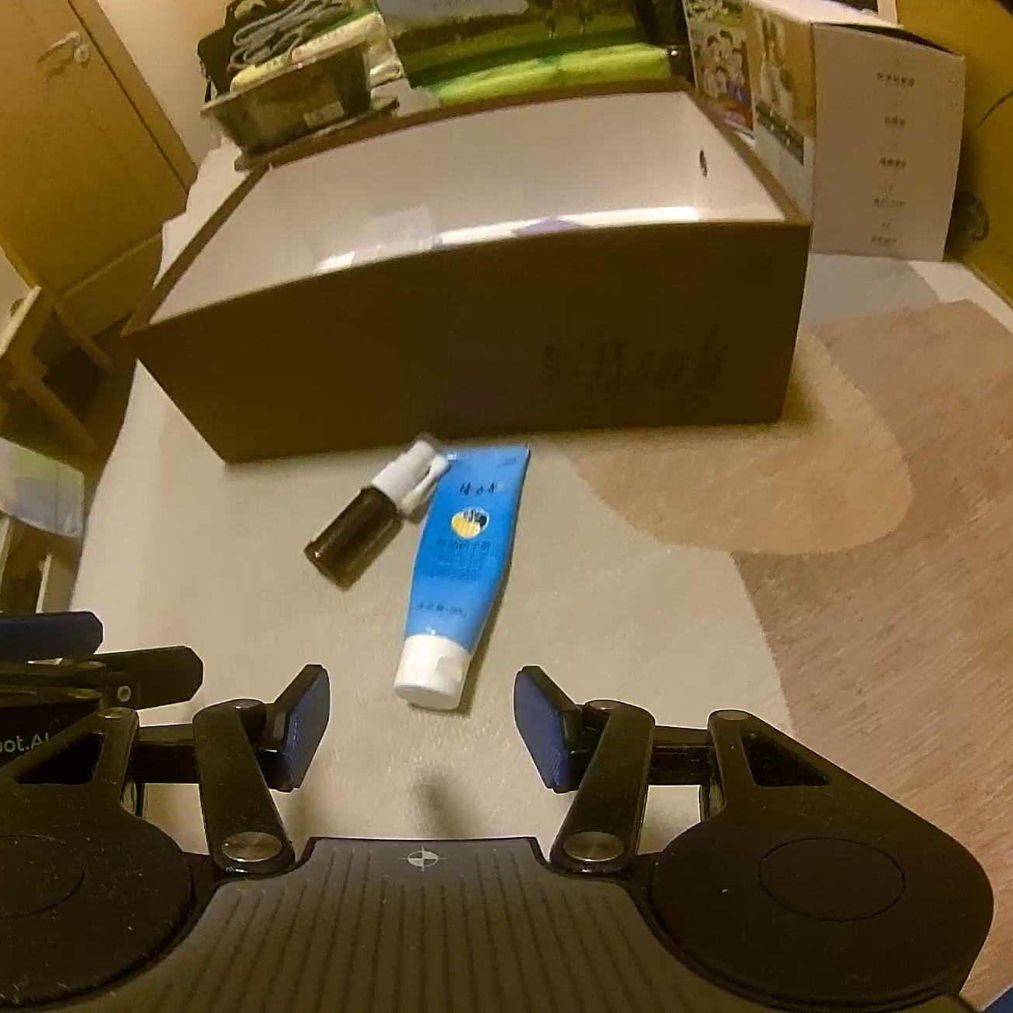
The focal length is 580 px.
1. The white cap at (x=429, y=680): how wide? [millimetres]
26 millimetres
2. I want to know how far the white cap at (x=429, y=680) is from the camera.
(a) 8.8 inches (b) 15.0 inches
a
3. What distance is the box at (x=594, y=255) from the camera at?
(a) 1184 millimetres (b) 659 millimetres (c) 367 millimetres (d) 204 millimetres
d
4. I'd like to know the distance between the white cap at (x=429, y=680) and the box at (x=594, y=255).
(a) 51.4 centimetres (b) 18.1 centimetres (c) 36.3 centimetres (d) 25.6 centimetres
b
